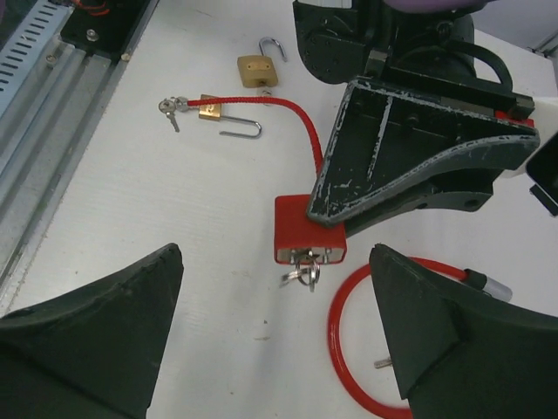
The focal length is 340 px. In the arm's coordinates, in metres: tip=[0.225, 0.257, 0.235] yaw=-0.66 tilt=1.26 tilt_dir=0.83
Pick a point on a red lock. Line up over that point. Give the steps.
Red lock: at (299, 236)
Where the gripper would land: (272, 256)
Offset right in the image ≈ 0.011 m
Offset up in the image ≈ 0.009 m
Image right, in the arm's axes = (cos(yaw), sin(yaw)) = (cos(-0.66), sin(-0.66)) = (0.790, -0.613)
Image up, in the arm's axes = (-sin(yaw), cos(yaw)) = (0.613, 0.790)
Move = offset right × image right + offset up × image up = 0.011 × (0.790, -0.613) + 0.009 × (0.613, 0.790) = (0.014, 0.000) m
New position = tip + move = (0.225, 0.257) + (0.014, 0.000) = (0.239, 0.257) m
Distance to move = √(0.014² + 0.000²) = 0.014 m
Lined up to begin with (within 0.02 m)? 0.014 < 0.02, so yes
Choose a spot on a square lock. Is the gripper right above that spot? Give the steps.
Square lock: at (256, 69)
Where the gripper would land: (272, 256)
Offset right in the image ≈ 0.020 m (as if seen from straight overhead; perspective puts the point's pixel left of the landing spot)
Offset up in the image ≈ 0.295 m
Image right, in the arm's axes = (cos(yaw), sin(yaw)) = (cos(-0.66), sin(-0.66)) = (0.790, -0.613)
Image up, in the arm's axes = (-sin(yaw), cos(yaw)) = (0.613, 0.790)
Move = offset right × image right + offset up × image up = 0.020 × (0.790, -0.613) + 0.295 × (0.613, 0.790) = (0.197, 0.221) m
New position = tip + move = (0.225, 0.257) + (0.197, 0.221) = (0.422, 0.478) m
Distance to move = √(0.197² + 0.221²) = 0.296 m
Lined up (within 0.02 m)? 0.296 ≥ 0.02, so no
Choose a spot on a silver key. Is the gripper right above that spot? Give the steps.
Silver key: at (167, 106)
Where the gripper would land: (272, 256)
Offset right in the image ≈ -0.083 m
Offset up in the image ≈ 0.226 m
Image right, in the arm's axes = (cos(yaw), sin(yaw)) = (cos(-0.66), sin(-0.66)) = (0.790, -0.613)
Image up, in the arm's axes = (-sin(yaw), cos(yaw)) = (0.613, 0.790)
Move = offset right × image right + offset up × image up = -0.083 × (0.790, -0.613) + 0.226 × (0.613, 0.790) = (0.073, 0.229) m
New position = tip + move = (0.225, 0.257) + (0.073, 0.229) = (0.298, 0.486) m
Distance to move = √(0.073² + 0.229²) = 0.240 m
Lined up (within 0.02 m)? 0.240 ≥ 0.02, so no
